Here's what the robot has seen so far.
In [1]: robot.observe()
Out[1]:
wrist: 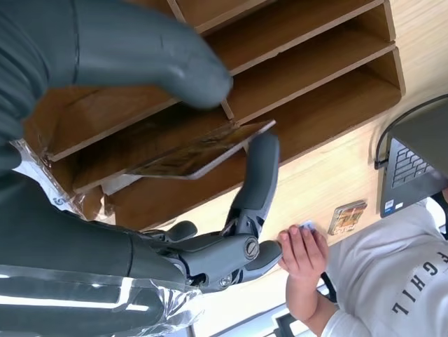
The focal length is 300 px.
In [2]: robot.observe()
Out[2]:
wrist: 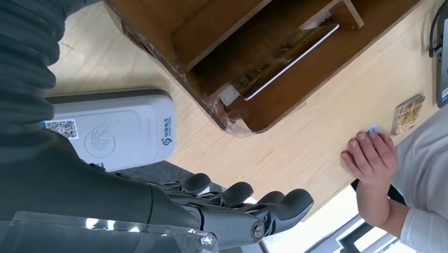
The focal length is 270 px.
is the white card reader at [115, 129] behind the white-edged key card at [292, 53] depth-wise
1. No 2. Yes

2

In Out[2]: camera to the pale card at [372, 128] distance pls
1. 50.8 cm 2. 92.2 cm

1

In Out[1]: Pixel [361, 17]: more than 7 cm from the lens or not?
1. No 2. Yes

2

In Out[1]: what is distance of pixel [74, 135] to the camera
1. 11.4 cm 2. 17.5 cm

2

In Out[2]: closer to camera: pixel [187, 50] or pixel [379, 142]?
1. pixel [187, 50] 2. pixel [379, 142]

1

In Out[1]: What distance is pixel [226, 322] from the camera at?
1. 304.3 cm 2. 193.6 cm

1

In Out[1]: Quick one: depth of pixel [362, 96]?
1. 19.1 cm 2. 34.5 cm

1

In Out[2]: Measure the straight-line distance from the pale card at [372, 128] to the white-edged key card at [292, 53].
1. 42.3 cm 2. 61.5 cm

1

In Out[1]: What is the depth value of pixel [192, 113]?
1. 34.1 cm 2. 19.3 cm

2

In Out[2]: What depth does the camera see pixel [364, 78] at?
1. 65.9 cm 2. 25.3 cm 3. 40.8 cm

3

